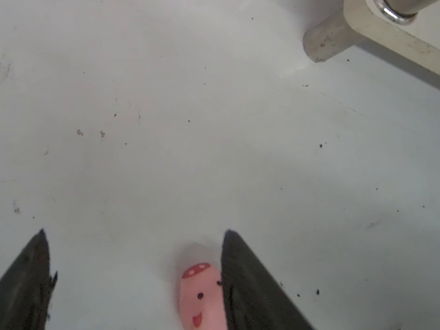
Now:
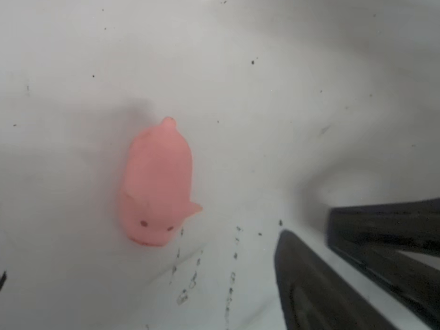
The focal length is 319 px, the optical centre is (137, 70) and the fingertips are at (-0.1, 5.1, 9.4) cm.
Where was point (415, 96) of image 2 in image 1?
out of view
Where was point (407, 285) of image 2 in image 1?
out of view
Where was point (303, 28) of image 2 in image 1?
[372, 126]
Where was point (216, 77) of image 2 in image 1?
[286, 149]
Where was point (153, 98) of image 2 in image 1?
[229, 151]
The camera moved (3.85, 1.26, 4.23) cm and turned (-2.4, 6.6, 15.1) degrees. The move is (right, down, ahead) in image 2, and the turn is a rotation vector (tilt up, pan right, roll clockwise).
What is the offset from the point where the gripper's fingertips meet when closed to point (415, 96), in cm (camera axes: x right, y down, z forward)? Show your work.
Match in image 1: out of view, so can't triangulate
Depth by eye ≈ 21.7 cm
Right of the camera = (x − centre x) × depth ÷ focal length = (415 − 137) × 21.7 ÷ 319 = 18.9 cm
Down from the camera = (y − centre y) × depth ÷ focal length = (96 − 70) × 21.7 ÷ 319 = 1.8 cm
Offset = (right, down, depth) − fingertips = (18.9, 1.8, 21.7) − (-0.1, 5.1, 9.4) = (19.0, -3.3, 12.3) cm
Would closing now pinch that exact spot? no
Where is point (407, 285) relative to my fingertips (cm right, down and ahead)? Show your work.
Match in image 1: out of view, so can't triangulate
Depth by eye ≈ 13.3 cm
Right of the camera ≈ 11.3 cm
Down from the camera ≈ 8.4 cm
Offset = (right, down, depth) − fingertips = (11.3, 8.4, 13.3) − (-0.1, 5.1, 9.4) = (11.4, 3.3, 3.9) cm
Would closing now pinch that exact spot? no
